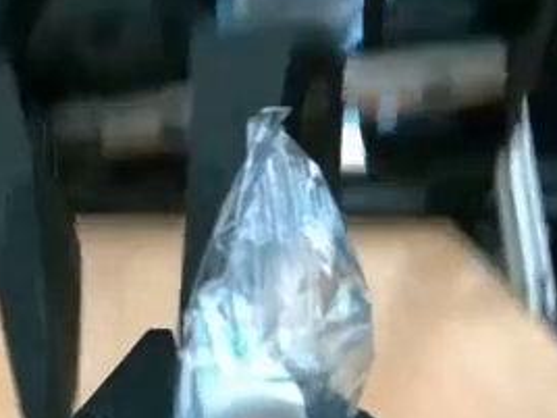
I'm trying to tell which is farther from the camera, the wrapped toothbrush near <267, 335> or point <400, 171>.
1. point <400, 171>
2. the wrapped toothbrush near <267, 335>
1. point <400, 171>
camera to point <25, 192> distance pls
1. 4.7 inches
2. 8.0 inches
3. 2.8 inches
1. 4.7 inches
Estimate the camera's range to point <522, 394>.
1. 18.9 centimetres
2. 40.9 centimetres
2. 40.9 centimetres
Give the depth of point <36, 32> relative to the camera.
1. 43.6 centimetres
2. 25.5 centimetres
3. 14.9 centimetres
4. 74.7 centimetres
3. 14.9 centimetres
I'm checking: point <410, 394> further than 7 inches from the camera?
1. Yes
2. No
1. Yes
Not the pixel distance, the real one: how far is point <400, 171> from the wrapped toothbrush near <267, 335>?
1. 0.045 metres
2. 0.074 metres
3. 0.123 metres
3. 0.123 metres
